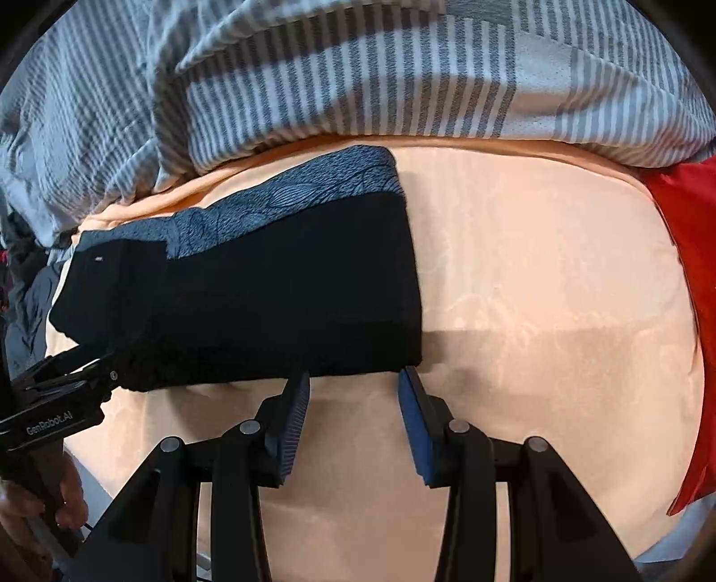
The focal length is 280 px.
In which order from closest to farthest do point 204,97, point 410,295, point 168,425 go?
1. point 410,295
2. point 204,97
3. point 168,425

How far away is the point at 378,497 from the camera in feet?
0.505

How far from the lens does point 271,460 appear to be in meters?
0.069

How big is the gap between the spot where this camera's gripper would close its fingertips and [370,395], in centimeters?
5.1

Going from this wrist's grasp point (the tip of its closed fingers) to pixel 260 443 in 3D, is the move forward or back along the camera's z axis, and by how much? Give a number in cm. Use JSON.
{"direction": "back", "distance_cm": 5.6}

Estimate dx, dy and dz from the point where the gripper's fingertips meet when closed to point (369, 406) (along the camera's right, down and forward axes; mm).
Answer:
(10, 30, 43)

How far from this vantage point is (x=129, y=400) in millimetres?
238

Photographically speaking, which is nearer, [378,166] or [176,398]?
[378,166]

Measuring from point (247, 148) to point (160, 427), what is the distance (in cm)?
30.5

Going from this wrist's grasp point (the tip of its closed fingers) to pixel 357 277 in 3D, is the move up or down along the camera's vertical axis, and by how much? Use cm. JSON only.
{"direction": "up", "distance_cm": 5.2}

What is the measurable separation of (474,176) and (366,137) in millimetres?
106

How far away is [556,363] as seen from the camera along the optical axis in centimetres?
14.8

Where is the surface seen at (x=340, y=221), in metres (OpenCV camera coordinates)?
(-0.007, -0.051, 0.165)

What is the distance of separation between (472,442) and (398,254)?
0.367ft

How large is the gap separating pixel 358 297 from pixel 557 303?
0.144 metres

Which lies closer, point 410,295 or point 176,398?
point 410,295

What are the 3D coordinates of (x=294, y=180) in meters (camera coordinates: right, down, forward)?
(-0.041, -0.086, 0.176)

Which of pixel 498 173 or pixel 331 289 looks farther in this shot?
pixel 498 173

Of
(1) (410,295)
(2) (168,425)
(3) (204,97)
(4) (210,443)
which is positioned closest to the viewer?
(4) (210,443)

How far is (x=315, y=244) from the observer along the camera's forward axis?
0.540ft

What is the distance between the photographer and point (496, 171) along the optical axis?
202 mm

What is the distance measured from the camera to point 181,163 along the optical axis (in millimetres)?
257

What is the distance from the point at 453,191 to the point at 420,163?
0.140 feet

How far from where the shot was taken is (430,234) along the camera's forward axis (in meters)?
0.198

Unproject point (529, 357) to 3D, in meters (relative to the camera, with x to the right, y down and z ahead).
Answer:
(0.118, 0.035, 0.155)

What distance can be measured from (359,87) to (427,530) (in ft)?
1.084

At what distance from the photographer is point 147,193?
0.974 ft
